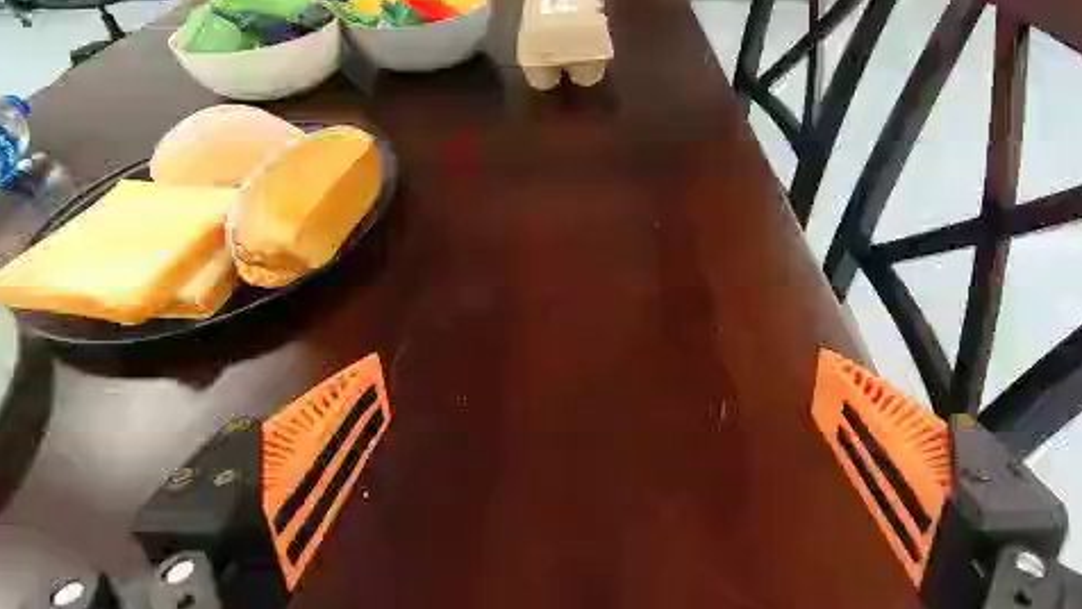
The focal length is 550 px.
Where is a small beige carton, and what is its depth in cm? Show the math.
Position in the image: (567, 37)
Edge pixels: (517, 38), (610, 38)
Size in pixels = 610 - 517 = 93 px
Physical size ≈ 9.3 cm
Depth = focal length × physical size / size in pixels = 550 × 9.3 / 93 = 55.0 cm
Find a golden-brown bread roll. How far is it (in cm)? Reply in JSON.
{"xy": [310, 205], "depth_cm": 34.3}
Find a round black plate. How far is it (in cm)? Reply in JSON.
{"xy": [194, 328], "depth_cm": 32.4}
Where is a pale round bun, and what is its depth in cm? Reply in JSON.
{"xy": [223, 146], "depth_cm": 41.5}
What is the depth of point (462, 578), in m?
0.225
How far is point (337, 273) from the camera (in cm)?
37.2
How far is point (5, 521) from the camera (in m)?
0.248
